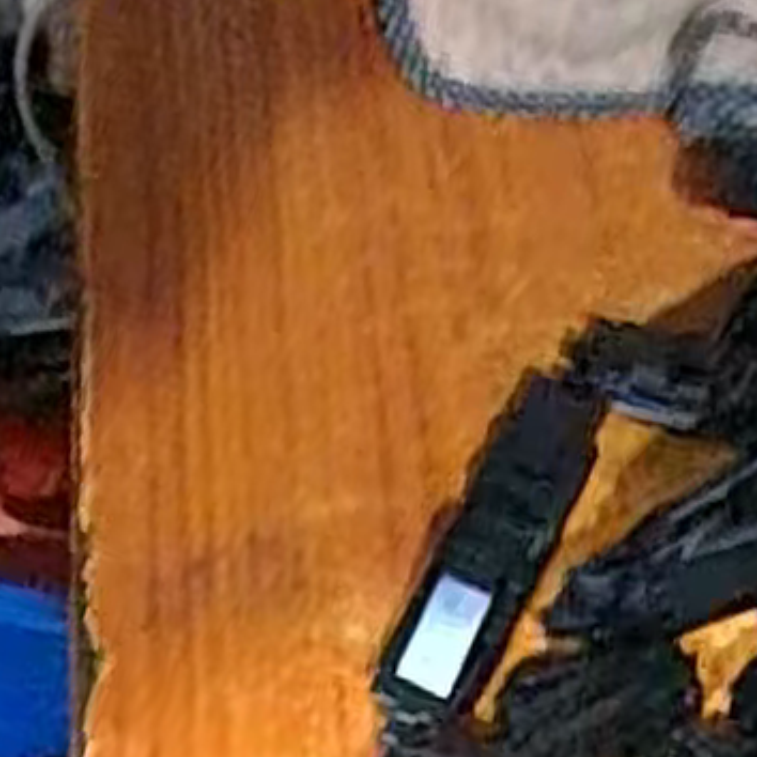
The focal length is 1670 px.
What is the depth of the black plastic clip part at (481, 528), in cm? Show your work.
Edges: (571, 381), (413, 713)
Physical span ≈ 7.0 cm
Span in the image = √((571 - 413)² + (713 - 381)²) = 368 px
Depth = focal length × physical span / span in the image = 1670 × 7.0 / 368 = 31.8 cm
